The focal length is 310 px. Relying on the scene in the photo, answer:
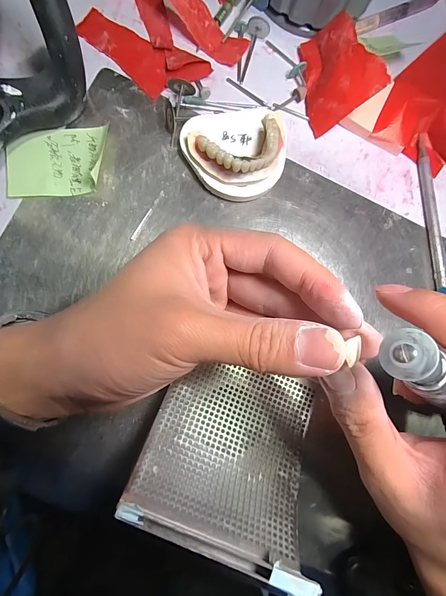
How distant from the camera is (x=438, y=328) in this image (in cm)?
11.2

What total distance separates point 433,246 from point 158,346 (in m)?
0.239

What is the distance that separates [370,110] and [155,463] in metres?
0.299

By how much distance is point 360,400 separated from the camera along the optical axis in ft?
0.388

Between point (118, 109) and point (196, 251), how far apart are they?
0.173 meters

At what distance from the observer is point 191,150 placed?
0.714 feet

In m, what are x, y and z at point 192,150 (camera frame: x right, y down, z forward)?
(-0.022, -0.104, 0.218)

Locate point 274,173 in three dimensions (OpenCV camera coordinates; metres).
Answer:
(0.038, -0.091, 0.226)

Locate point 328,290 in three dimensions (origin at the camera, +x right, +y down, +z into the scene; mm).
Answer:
(38, -3, 111)

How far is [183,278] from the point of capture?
0.417 feet

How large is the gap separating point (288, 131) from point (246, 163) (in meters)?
0.078

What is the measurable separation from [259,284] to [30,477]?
19.2 centimetres

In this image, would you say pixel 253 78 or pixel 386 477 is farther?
pixel 253 78

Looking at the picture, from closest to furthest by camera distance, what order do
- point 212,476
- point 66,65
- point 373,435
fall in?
point 373,435 < point 212,476 < point 66,65

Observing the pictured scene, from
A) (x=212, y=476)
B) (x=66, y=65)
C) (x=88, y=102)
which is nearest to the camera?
(x=212, y=476)

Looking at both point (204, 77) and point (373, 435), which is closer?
point (373, 435)

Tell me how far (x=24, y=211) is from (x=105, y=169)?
0.064 m

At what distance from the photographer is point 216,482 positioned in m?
0.173

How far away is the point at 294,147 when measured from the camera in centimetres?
24.6

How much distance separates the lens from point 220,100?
0.791ft

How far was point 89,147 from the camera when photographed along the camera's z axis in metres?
0.224

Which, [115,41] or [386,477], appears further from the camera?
[115,41]

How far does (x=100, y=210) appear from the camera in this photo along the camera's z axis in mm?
221
